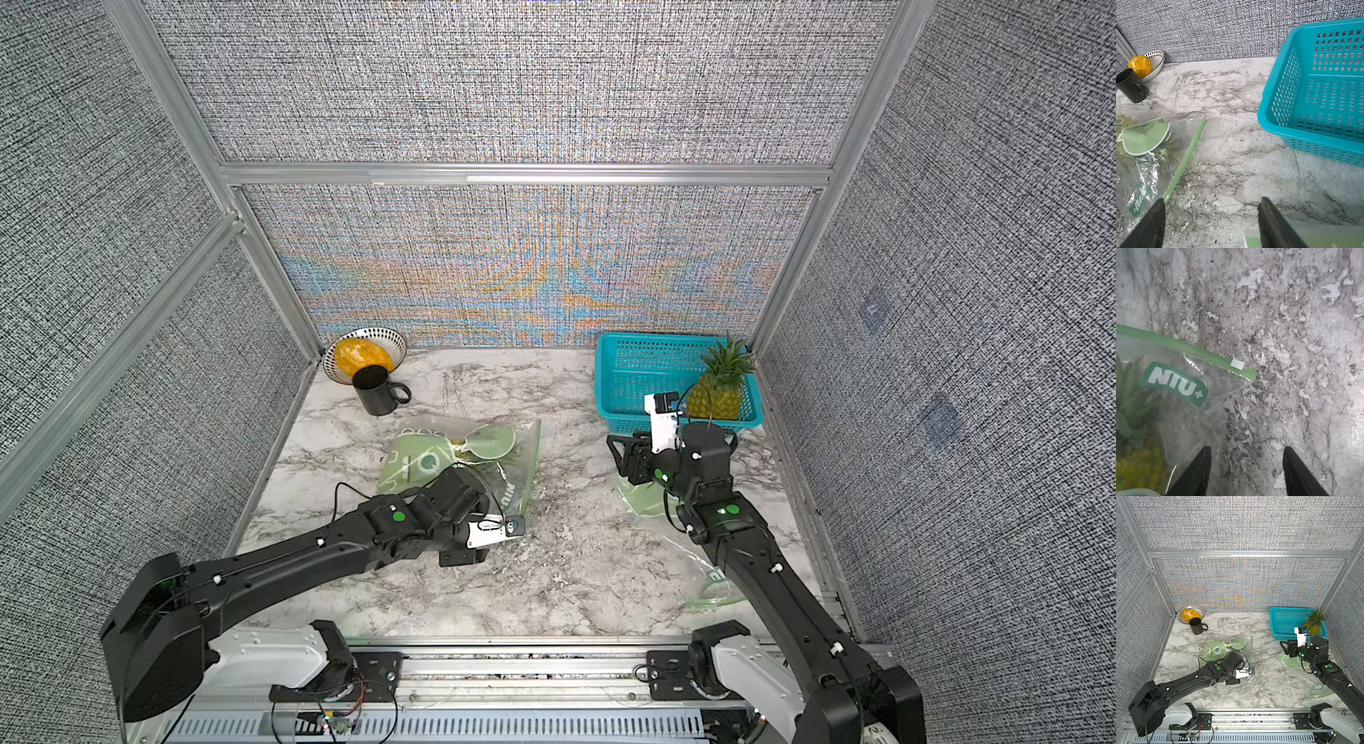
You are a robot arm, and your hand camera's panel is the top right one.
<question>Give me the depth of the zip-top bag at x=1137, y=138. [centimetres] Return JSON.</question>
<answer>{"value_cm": 30.1}</answer>
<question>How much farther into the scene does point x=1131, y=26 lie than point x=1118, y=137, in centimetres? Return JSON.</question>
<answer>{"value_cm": 31.6}</answer>
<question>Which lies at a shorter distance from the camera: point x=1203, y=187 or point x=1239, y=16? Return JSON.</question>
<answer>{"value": "point x=1203, y=187"}</answer>
